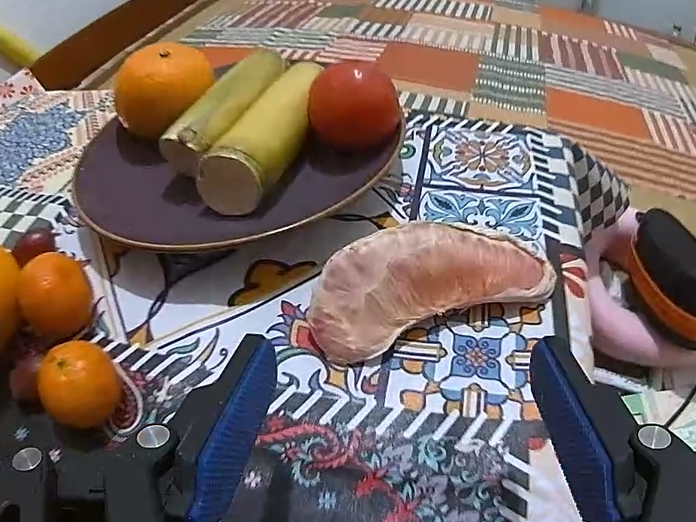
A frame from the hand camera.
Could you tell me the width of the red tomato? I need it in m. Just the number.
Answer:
0.05
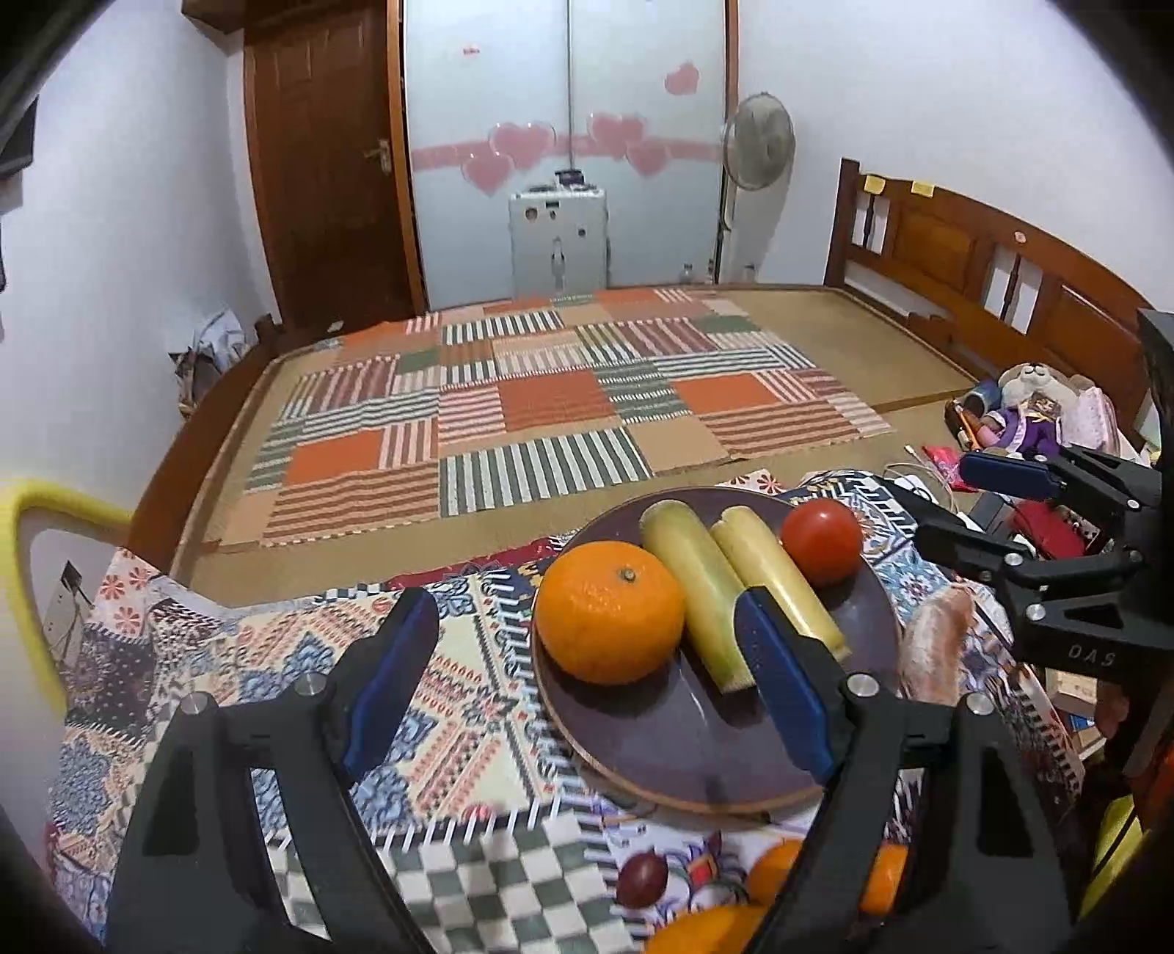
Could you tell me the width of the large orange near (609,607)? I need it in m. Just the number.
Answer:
0.06
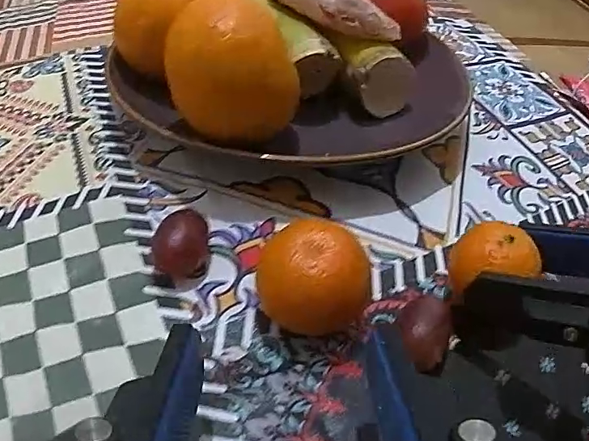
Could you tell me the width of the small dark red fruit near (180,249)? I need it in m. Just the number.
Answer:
0.02
